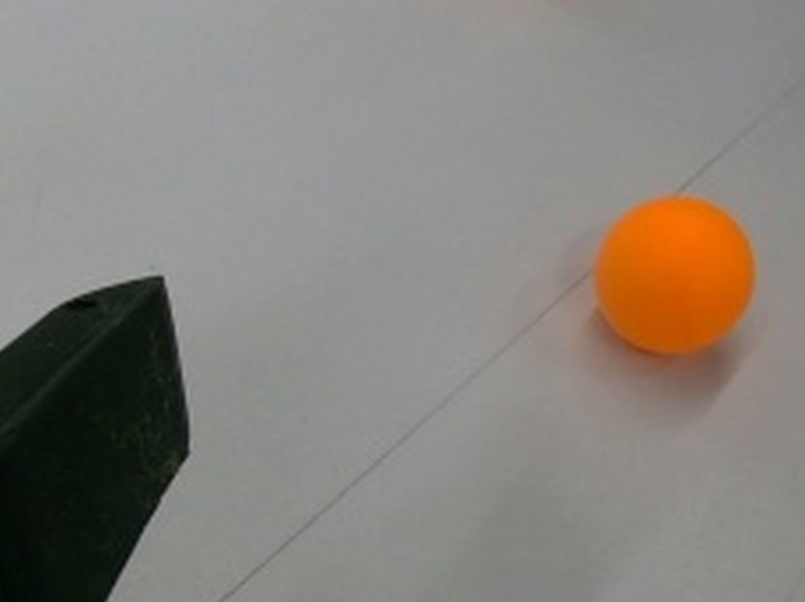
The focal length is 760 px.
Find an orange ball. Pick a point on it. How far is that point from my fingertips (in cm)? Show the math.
Where the fingertips would meet: pixel (494, 348), depth ~ 10.8 cm
Orange ball: pixel (677, 264), depth ~ 18.0 cm
Forward = object depth - fingertip depth = 18.0 - 10.8 = 7.2 cm
Right of the fingertips ~ 4.7 cm
Down from the fingertips ~ -2.3 cm
Straight-line distance = sqrt(forward**2 + right**2 + down**2) = sqrt(7.2**2 + 4.7**2 + (-2.3)**2) = 8.9 cm
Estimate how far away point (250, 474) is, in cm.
18.2
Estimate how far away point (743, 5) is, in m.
0.311
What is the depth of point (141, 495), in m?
0.087
